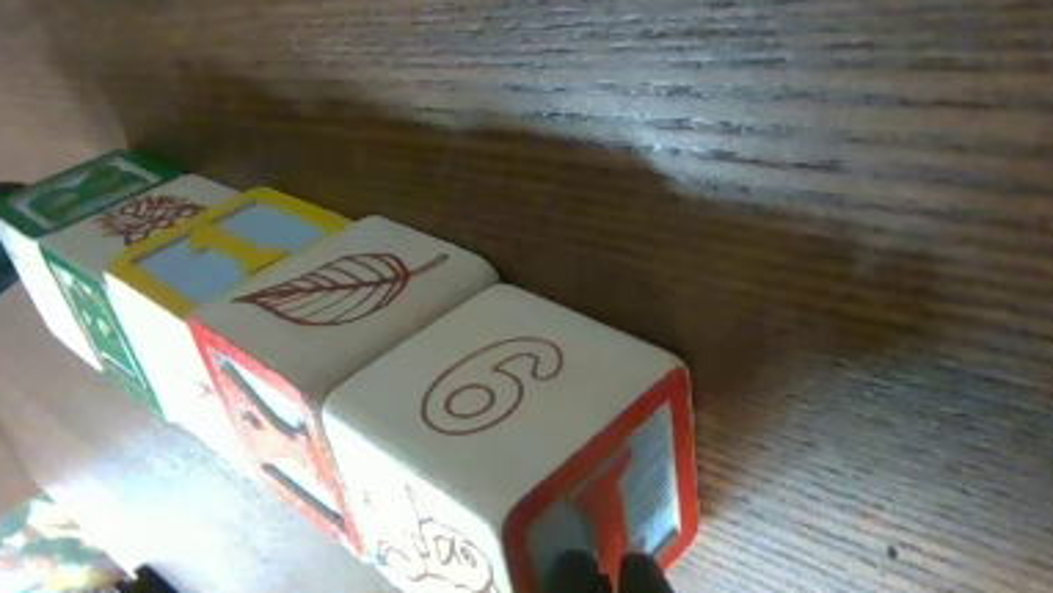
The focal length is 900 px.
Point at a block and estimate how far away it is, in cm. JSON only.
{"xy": [514, 426], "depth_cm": 9.2}
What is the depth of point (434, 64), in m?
0.11
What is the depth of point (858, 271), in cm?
8.1
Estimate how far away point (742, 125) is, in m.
0.08
